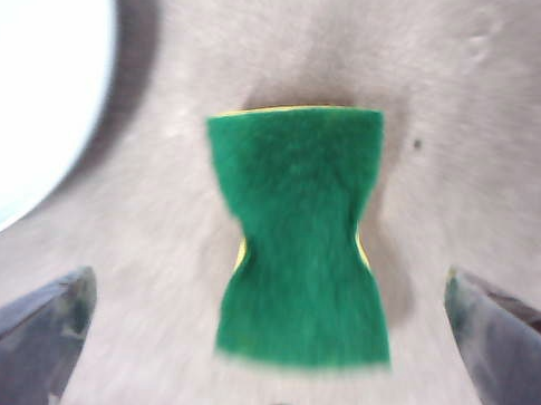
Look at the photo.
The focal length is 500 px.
which is deeper the spot at pixel (x=36, y=10) or the sponge @ (x=300, y=234)
The spot at pixel (x=36, y=10)

Estimate how far from the lens the spot at pixel (x=505, y=90) is. I need it in cm. Round it. Spell it out.
Twenty-one centimetres

What's the depth of the spot at pixel (x=122, y=278) in this frame? I need it in cm. Round it. Spell it out.
Twenty-four centimetres

please estimate depth for the spot at pixel (x=354, y=44)
I need it in cm. Round it. Spell it out.
Twenty-two centimetres

How far does the camera sit from the spot at pixel (x=27, y=10)? I need it in cm. Round it. Spell it out.
Twenty-three centimetres

